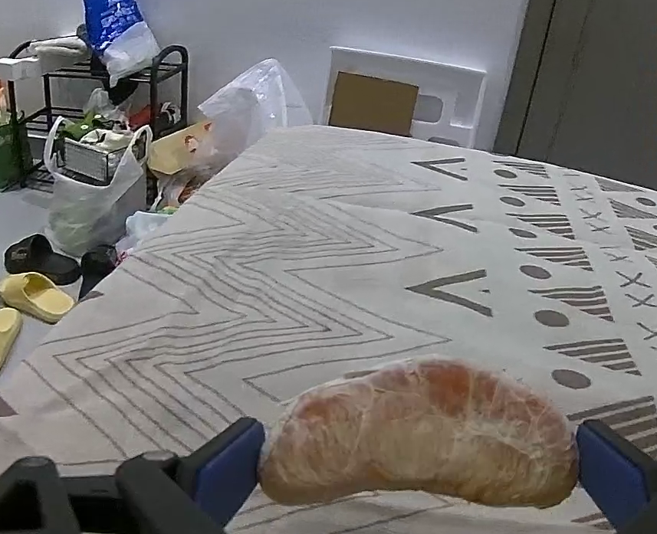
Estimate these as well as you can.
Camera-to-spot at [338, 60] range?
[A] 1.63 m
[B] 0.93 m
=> A
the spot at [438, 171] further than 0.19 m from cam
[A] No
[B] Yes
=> B
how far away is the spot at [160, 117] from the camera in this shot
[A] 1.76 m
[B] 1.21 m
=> A
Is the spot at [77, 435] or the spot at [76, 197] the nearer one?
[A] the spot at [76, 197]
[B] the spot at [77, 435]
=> B
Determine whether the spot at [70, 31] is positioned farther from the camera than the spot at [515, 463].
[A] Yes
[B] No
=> A
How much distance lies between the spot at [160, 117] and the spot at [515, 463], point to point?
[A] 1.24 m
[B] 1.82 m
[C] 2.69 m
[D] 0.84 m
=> B
